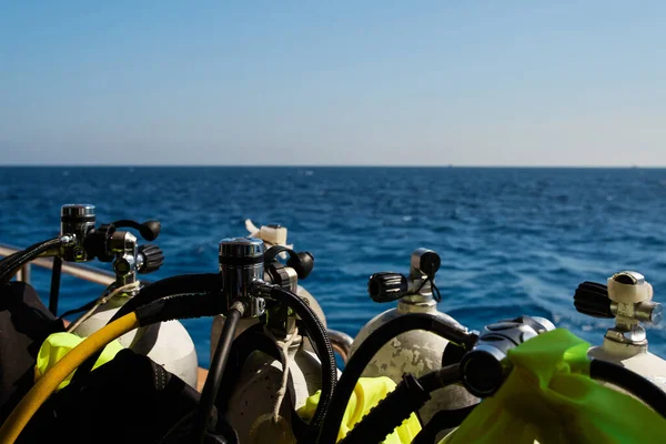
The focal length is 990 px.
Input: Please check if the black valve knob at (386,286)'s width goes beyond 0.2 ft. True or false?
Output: false
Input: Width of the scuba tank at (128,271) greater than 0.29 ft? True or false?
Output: true
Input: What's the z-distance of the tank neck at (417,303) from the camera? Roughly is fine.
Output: Maybe 4 ft.
